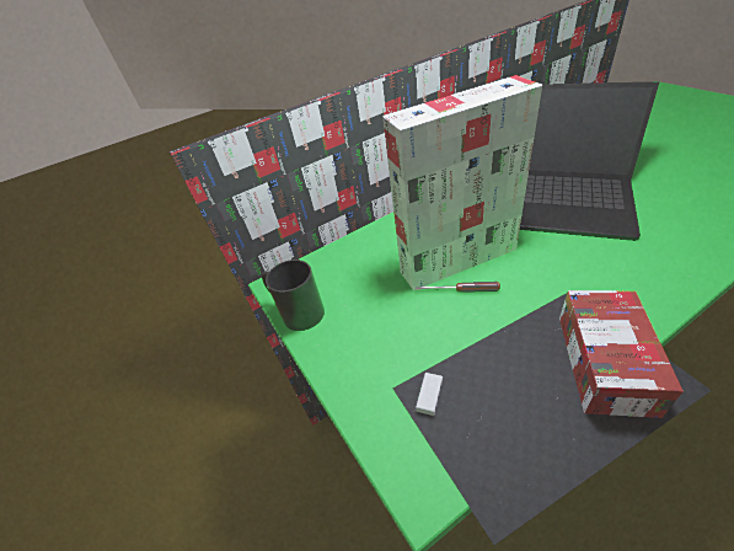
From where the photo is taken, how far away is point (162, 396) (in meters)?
1.67

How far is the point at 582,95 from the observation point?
80.1 cm

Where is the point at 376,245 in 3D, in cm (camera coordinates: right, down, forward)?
(2.1, -6.3, 81.5)

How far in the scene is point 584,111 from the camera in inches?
31.96

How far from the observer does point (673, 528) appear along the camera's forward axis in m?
1.09

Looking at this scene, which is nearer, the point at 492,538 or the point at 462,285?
the point at 492,538

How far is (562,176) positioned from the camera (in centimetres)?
88.0

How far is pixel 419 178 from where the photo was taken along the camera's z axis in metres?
0.56

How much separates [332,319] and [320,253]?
18.9cm

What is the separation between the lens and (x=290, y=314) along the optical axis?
64.4 cm

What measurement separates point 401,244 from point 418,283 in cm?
8.0

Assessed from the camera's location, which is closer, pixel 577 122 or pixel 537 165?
pixel 577 122

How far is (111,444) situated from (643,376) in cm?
180.6

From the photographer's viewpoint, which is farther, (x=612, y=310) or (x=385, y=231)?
(x=385, y=231)

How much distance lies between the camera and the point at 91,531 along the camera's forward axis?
130.6cm

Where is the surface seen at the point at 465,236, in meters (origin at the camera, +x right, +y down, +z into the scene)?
(0.169, -0.066, 0.668)

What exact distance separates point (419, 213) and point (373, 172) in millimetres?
438
